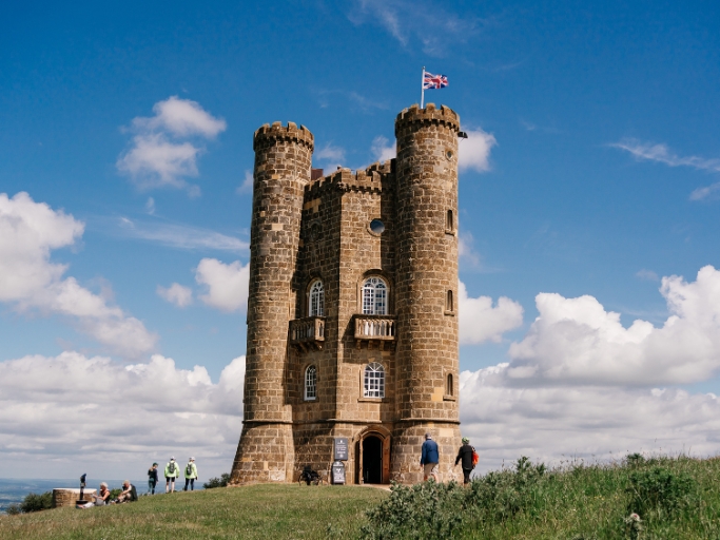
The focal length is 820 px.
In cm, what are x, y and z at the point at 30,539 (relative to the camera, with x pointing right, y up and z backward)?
(-781, -637, -1943)

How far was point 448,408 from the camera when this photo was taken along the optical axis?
37353 mm

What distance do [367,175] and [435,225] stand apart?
4.57 metres

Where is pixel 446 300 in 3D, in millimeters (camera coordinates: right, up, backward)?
(4028, -1400, -38447)

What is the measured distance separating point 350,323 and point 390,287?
2.61 meters

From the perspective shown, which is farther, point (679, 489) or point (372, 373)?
point (372, 373)

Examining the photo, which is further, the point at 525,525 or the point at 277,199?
the point at 277,199

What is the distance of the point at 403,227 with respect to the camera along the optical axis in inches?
1541

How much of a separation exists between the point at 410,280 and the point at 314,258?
537 centimetres

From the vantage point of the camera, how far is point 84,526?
2123 cm

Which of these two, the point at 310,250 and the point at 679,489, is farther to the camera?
the point at 310,250

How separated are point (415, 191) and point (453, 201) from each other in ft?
6.69

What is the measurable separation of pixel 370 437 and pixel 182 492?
9.06 metres

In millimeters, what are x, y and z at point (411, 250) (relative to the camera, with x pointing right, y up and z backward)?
(2413, 912, -38525)

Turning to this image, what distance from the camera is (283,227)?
135ft

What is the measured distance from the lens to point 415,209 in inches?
1530

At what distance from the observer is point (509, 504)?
16295 millimetres

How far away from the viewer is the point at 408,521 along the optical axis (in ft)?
53.9

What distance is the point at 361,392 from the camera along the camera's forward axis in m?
38.6

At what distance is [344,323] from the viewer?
38807 mm

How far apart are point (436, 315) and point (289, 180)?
10.6 meters
